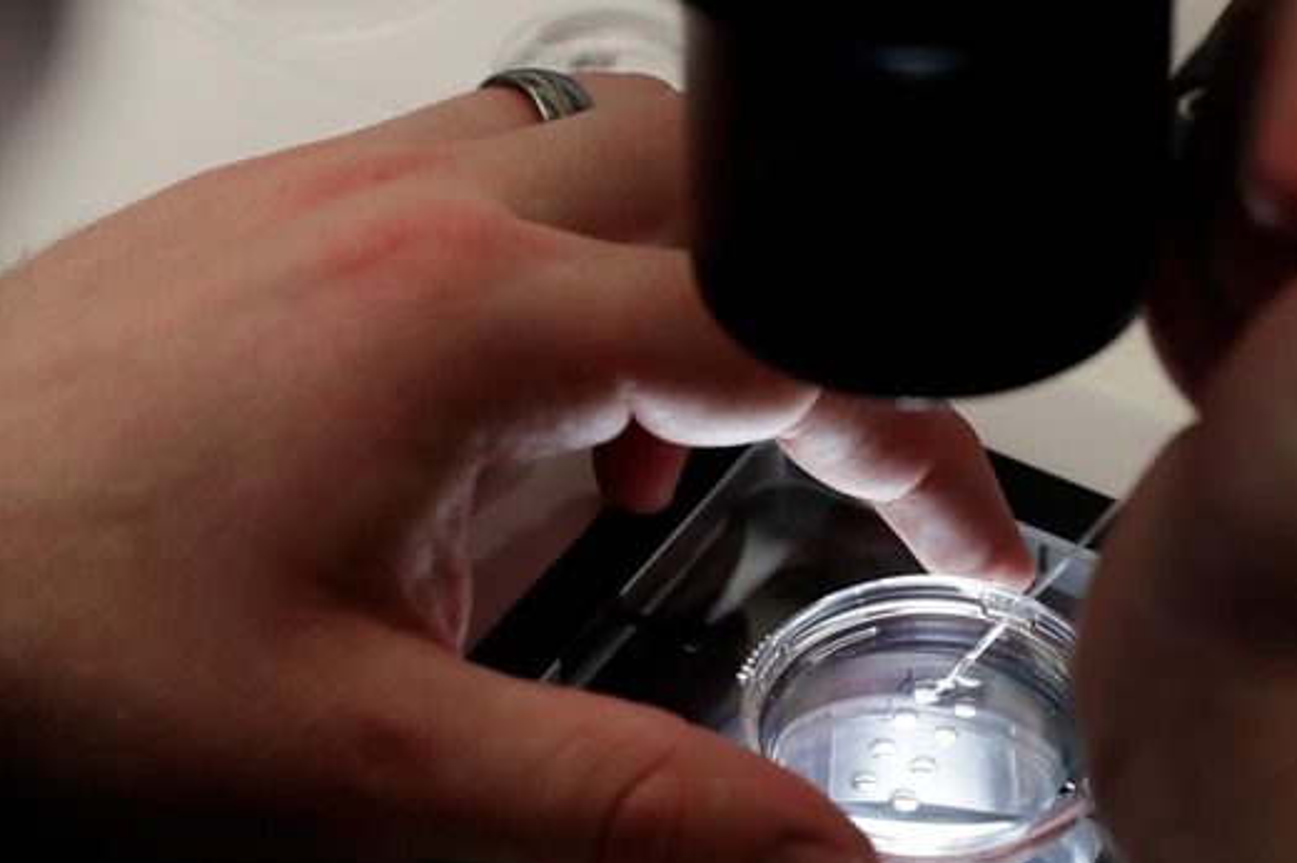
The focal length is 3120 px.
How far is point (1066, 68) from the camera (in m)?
0.296
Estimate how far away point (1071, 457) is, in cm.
47.2
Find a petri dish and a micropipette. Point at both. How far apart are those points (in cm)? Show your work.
Petri dish: pixel (926, 719), depth ≈ 45.5 cm
Micropipette: pixel (1031, 594), depth ≈ 45.9 cm
Gap in the image plane ≈ 2.4 cm
Depth gap = 45.9 - 45.5 = 0.4 cm
Straight-line distance = √(gap in the image plane² + depth gap²) = √(2.4² + 0.4²) = 2.4 cm
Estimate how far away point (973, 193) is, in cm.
29.7
